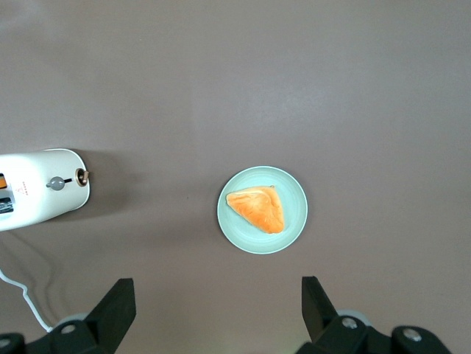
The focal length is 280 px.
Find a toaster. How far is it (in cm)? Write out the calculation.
Location: (40, 194)
Edges: (38, 151), (46, 220)
Size in pixels = sqrt((46 - 38)^2 + (220 - 151)^2) = 69 px
Actual size ≈ 12.7 cm
Distance from the camera = focal length * actual size / size in pixels = 280 * 12.7 / 69 = 51.5 cm
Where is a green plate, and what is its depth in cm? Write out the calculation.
Location: (246, 233)
Edges: (217, 210), (307, 210)
Size in pixels = 307 - 217 = 90 px
Actual size ≈ 20.0 cm
Distance from the camera = focal length * actual size / size in pixels = 280 * 20.0 / 90 = 62.2 cm
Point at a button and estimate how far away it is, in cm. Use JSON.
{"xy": [54, 183], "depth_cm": 48.9}
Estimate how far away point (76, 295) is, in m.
0.669
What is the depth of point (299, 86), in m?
0.615
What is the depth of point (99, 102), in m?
0.612
